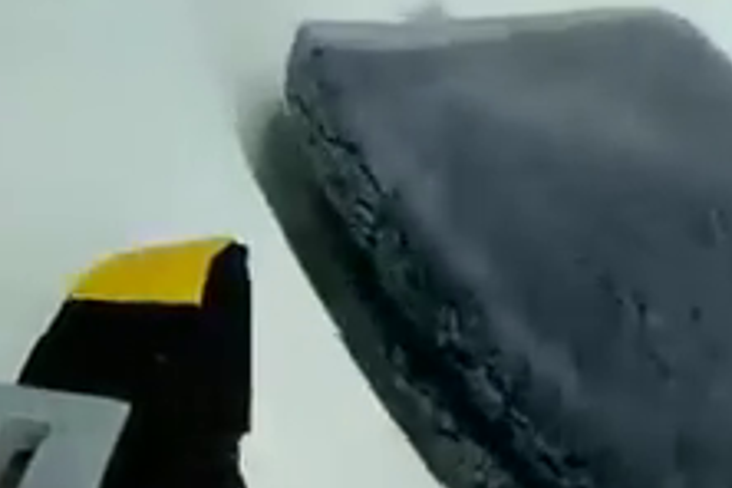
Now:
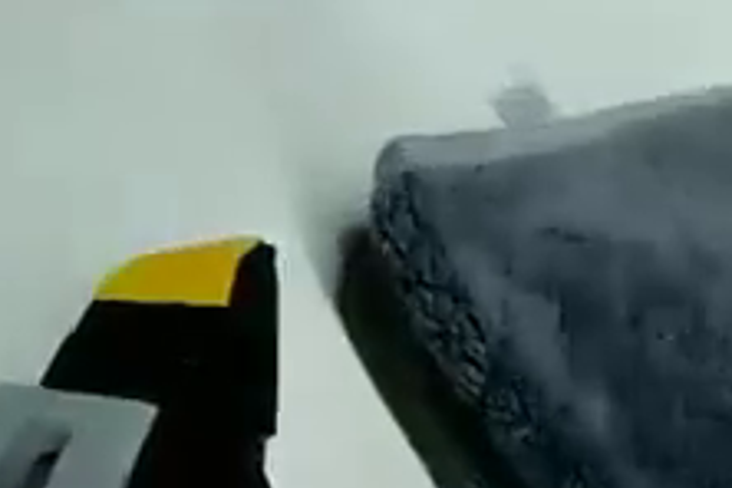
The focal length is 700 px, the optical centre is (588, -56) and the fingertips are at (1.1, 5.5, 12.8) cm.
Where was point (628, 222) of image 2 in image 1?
[539, 120]
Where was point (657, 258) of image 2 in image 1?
[577, 164]
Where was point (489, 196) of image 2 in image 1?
[399, 81]
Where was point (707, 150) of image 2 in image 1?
[613, 63]
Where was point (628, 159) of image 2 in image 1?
[534, 63]
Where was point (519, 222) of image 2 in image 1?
[429, 108]
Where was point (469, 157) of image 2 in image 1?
[377, 45]
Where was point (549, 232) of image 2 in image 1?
[461, 121]
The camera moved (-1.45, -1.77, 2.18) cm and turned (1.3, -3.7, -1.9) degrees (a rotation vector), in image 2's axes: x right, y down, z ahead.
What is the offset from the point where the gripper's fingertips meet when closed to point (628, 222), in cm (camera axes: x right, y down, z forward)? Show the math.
Match in image 1: (539, 120)
Lens distortion: too large to triangulate
Estimated depth ≈ 15.4 cm
Right of the camera ≈ 0.9 cm
Down from the camera ≈ 6.5 cm
Offset = (right, down, depth) - fingertips = (0.9, 6.5, 15.4) - (1.1, 5.5, 12.8) = (-0.2, 1.0, 2.6) cm
Would the fingertips close on that exact spot? no
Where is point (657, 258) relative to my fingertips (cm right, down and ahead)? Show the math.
Match in image 1: (577, 164)
Lens distortion: too large to triangulate
Estimated depth ≈ 14.9 cm
Right of the camera ≈ 1.6 cm
Down from the camera ≈ 7.2 cm
Offset = (right, down, depth) - fingertips = (1.6, 7.2, 14.9) - (1.1, 5.5, 12.8) = (0.5, 1.7, 2.1) cm
Would the fingertips close on that exact spot? no
